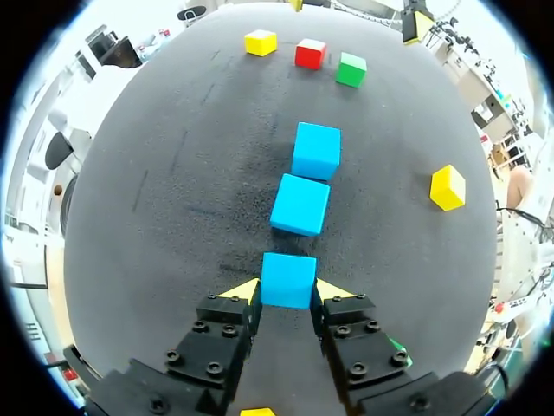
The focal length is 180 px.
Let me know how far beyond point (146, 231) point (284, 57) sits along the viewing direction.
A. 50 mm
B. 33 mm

A. 50 mm

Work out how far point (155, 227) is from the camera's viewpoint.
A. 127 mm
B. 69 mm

A. 127 mm

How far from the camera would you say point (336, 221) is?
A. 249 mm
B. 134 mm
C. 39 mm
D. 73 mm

B. 134 mm

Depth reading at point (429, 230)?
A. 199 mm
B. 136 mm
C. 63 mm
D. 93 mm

B. 136 mm

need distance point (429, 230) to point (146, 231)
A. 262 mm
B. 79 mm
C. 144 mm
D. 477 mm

A. 262 mm

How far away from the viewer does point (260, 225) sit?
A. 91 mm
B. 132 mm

B. 132 mm

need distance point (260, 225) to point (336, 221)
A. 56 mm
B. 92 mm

A. 56 mm

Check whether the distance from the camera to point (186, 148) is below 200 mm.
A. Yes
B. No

A. Yes

